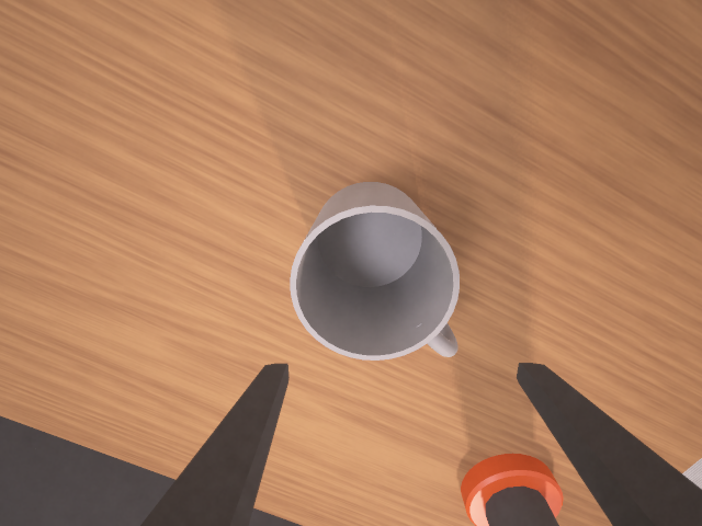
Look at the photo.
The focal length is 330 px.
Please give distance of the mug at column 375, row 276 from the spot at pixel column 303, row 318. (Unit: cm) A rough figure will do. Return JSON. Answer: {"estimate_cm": 10}
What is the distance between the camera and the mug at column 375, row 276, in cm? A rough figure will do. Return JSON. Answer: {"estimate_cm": 25}
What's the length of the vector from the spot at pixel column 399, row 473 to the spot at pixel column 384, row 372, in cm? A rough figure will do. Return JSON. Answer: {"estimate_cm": 12}
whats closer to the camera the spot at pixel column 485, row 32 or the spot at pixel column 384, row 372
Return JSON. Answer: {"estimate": "spot at pixel column 485, row 32"}
